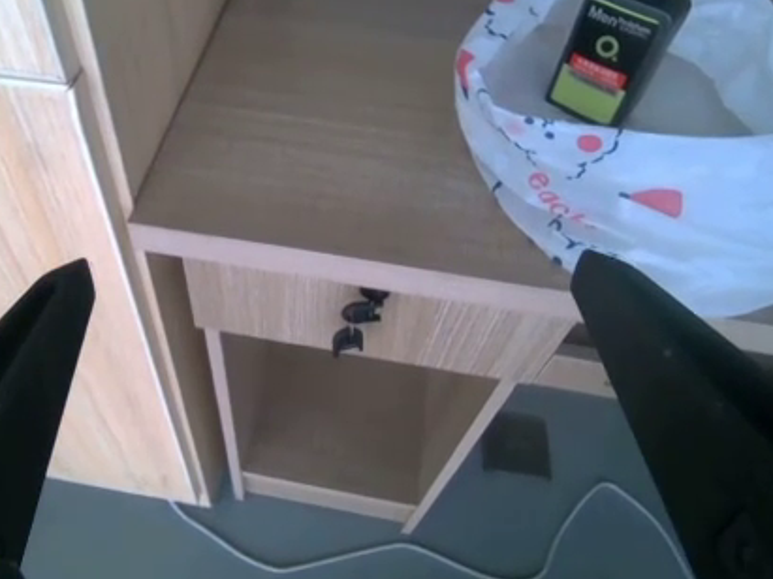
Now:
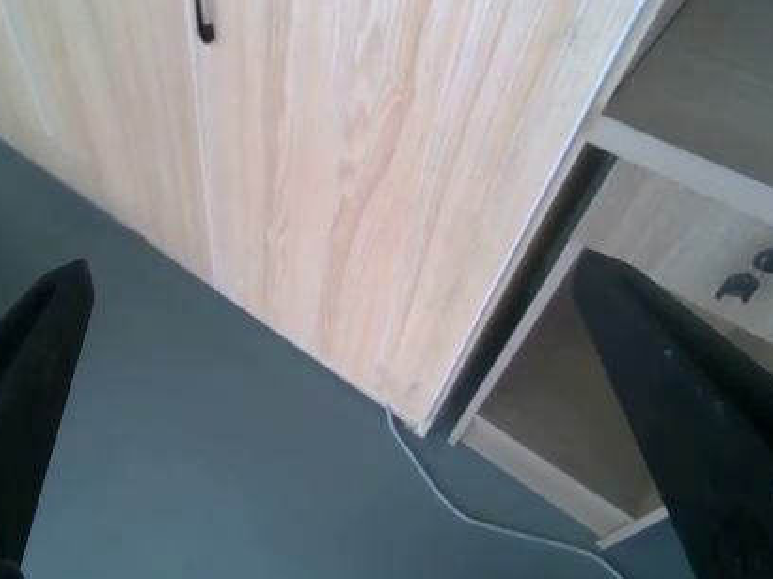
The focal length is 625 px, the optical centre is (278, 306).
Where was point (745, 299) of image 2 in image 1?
[361, 347]
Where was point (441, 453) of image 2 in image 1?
[231, 515]
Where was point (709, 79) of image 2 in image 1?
[243, 132]
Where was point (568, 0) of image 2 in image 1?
[8, 128]
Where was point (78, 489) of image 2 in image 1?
out of view
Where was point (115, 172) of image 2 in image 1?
out of view
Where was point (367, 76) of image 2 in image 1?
out of view
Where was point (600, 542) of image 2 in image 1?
[405, 529]
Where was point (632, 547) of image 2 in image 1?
[428, 525]
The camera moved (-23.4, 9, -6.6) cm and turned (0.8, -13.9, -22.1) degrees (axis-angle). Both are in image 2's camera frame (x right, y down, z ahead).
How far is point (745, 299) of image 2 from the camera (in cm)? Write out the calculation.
Same point in image 1: (361, 347)
Lens distortion: small
Without the rotation = (361, 347) rotated by (-0.8, 13.9, 22.1) degrees = (495, 419)
Disparity in x = 495 − 745 = -250 px
Pixels from centre = 495 − 278 = 217 px
Depth = (focal length × move right − pixels from centre × move ahead) / disparity = (625 × (-23.4) − 217 × (-6.6)) / (-250) = (-14625 − (-1432.2)) / (-250) = -13192.8 / (-250) = 52.8 cm
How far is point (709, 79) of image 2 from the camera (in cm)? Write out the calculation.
Same point in image 1: (243, 132)
Lens distortion: small
Without the rotation = (243, 132) rotated by (-0.8, 13.9, 22.1) degrees = (461, 165)
Disparity in x = 461 − 709 = -248 px
Pixels from centre = 461 − 278 = 183 px
Depth = (focal length × move right − pixels from centre × move ahead) / disparity = (625 × (-23.4) − 183 × (-6.6)) / (-248) = (-14625 − (-1207.8)) / (-248) = -13417.2 / (-248) = 54.1 cm
